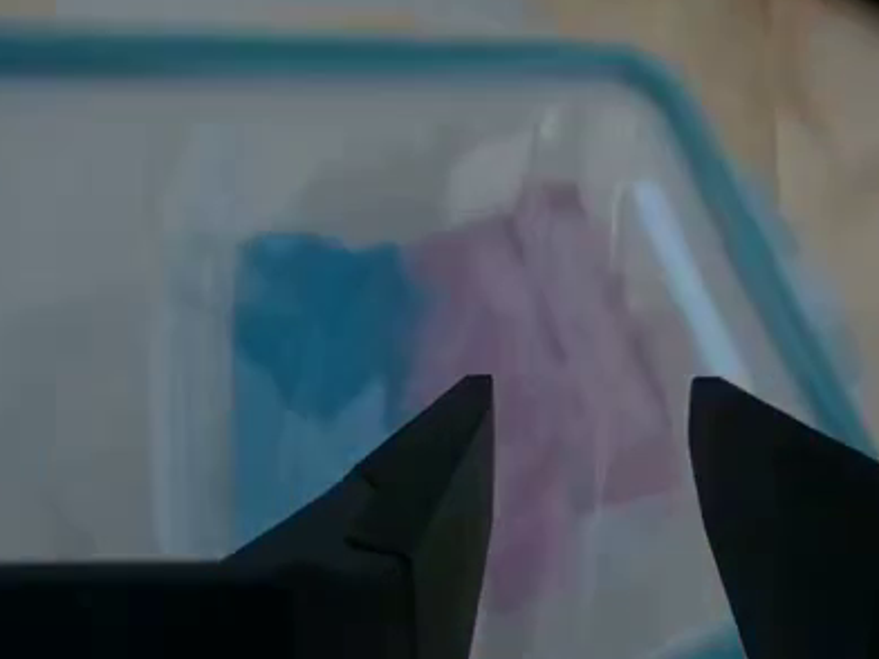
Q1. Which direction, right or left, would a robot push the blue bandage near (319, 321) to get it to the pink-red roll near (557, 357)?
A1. right

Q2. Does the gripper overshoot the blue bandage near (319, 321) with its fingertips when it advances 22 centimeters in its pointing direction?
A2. yes

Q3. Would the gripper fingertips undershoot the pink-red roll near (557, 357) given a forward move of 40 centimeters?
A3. no

